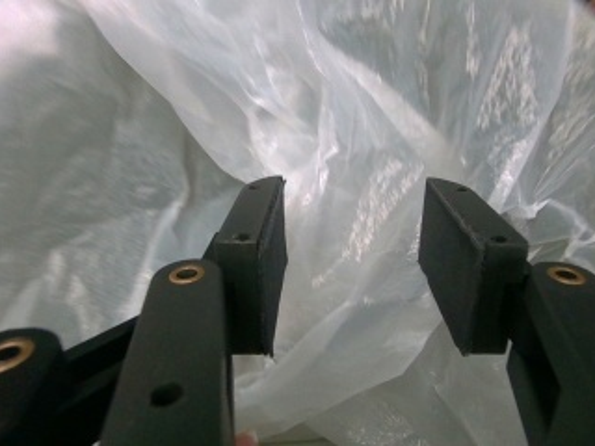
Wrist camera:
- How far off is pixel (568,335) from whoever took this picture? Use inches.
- Around 2.3 in.
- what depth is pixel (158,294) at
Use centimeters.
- Estimated at 7.4 cm.
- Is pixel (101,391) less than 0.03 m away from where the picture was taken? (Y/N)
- N
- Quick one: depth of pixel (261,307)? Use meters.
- The depth is 0.084 m.
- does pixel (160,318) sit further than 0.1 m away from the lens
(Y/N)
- N
